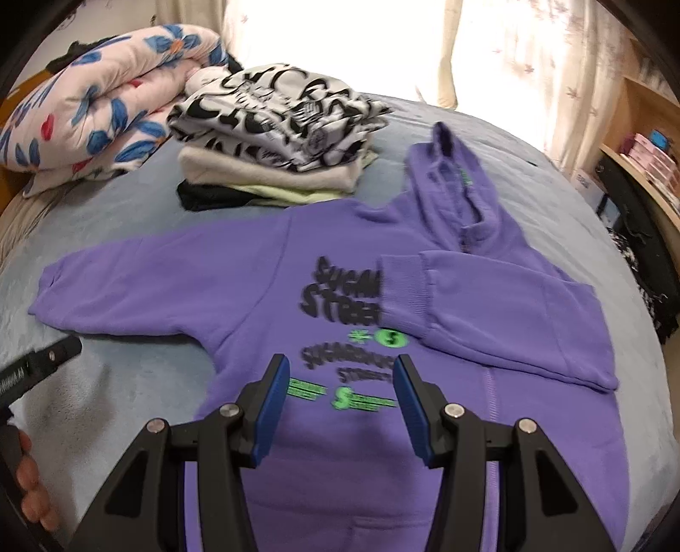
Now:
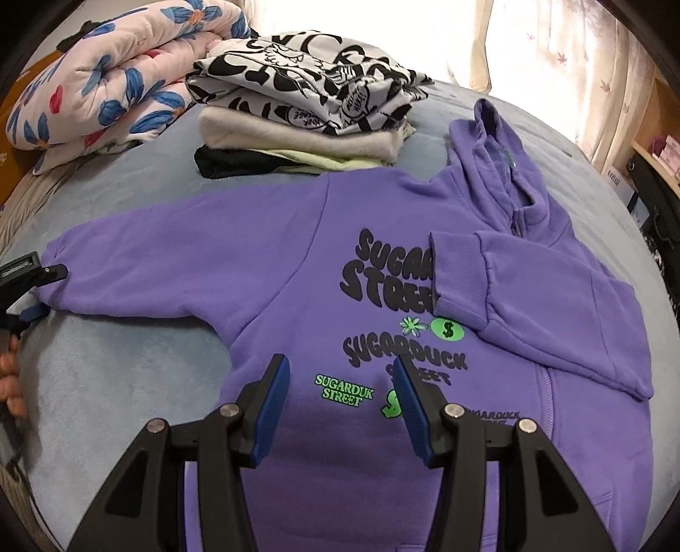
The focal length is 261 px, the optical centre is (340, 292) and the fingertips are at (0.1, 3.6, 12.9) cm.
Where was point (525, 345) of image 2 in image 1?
[465, 348]
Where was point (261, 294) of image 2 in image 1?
[236, 315]
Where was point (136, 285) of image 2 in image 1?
[131, 308]
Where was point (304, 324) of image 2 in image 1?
[270, 337]
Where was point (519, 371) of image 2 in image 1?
[461, 371]
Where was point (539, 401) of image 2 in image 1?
[483, 396]
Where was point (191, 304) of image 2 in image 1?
[181, 324]
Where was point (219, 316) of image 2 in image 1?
[203, 332]
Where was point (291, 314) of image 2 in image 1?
[260, 329]
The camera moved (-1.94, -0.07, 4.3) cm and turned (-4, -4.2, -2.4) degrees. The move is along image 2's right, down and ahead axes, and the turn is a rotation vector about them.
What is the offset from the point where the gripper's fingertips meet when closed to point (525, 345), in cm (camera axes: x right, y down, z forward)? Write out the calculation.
In image 1: (465, 348)
Lens distortion: too large to triangulate
Estimated depth ~ 17.1 cm
Right of the camera ~ 15.2 cm
Down from the camera ~ 4.3 cm
From the fingertips = (right, down, depth) - fingertips = (15.2, 4.3, 17.1) - (0.1, 3.6, 12.9) = (15.1, 0.7, 4.2) cm
If I closed now, would that point be between the fingertips? no
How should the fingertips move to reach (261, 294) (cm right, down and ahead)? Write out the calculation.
In image 1: (236, 315)
Lens distortion: small
Corrected for the turn = (236, 315) rotated by (4, 4.2, 2.4) degrees = (257, 293)
Shift in x = 257 - 261 = -4 px, too small to triangulate
Estimated depth ~ 17.2 cm
Right of the camera ~ -5.4 cm
Down from the camera ~ 0.2 cm
From the fingertips = (right, down, depth) - fingertips = (-5.4, 0.2, 17.2) - (0.1, 3.6, 12.9) = (-5.5, -3.4, 4.3) cm
If I closed now, would that point be between the fingertips? no
